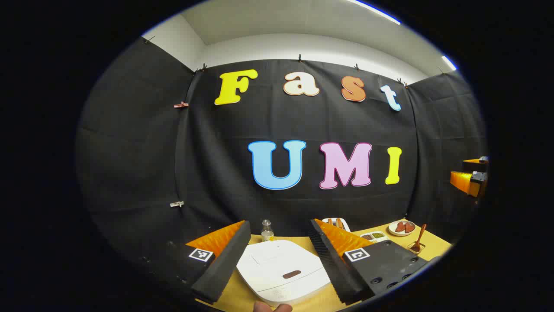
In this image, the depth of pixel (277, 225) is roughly 74.5 cm.
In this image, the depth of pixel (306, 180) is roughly 75.6 cm.
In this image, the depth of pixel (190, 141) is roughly 76.6 cm.
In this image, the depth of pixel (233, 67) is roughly 79.3 cm.
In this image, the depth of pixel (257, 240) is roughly 68.0 cm.
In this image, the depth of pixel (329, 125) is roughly 76.9 cm.
